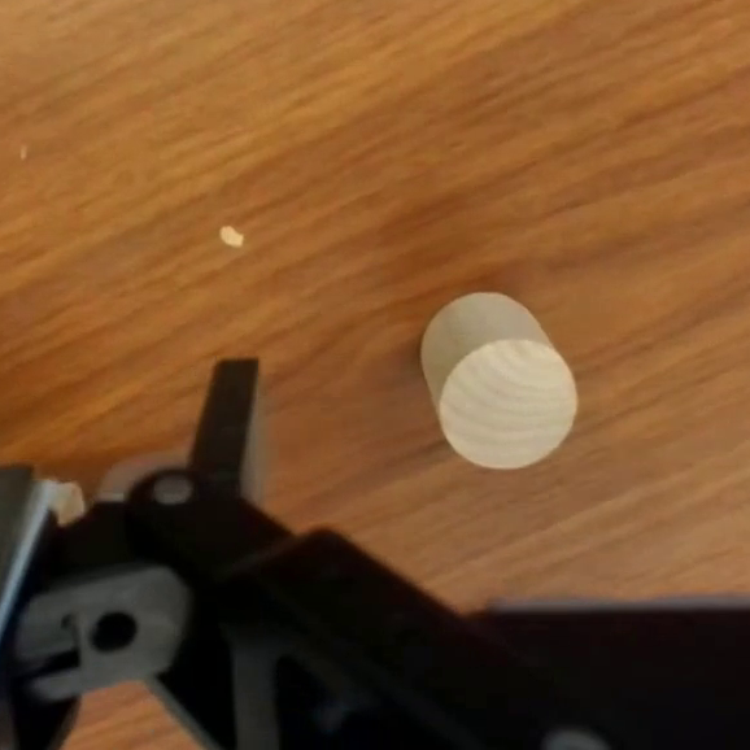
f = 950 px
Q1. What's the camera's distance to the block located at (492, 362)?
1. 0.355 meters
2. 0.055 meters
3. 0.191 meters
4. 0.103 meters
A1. 3.

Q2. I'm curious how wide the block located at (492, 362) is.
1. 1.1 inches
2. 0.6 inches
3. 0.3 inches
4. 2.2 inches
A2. 1.

